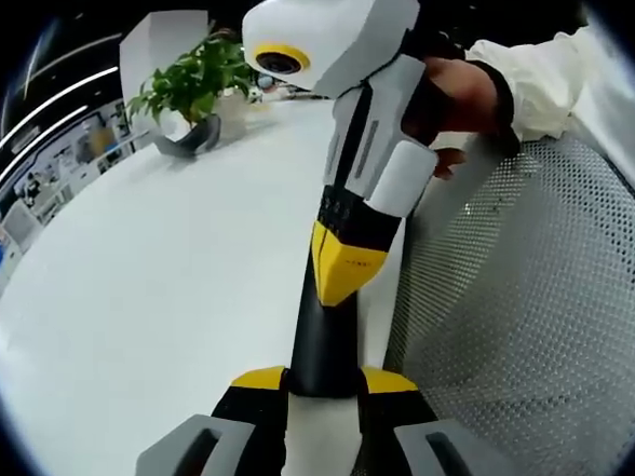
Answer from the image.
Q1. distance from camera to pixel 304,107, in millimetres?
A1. 948

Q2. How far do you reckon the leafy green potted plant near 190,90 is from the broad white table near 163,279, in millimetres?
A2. 487

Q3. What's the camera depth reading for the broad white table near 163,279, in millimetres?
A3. 179

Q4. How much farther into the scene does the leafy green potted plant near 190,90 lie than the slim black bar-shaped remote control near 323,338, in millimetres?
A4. 293

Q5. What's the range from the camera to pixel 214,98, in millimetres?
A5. 439

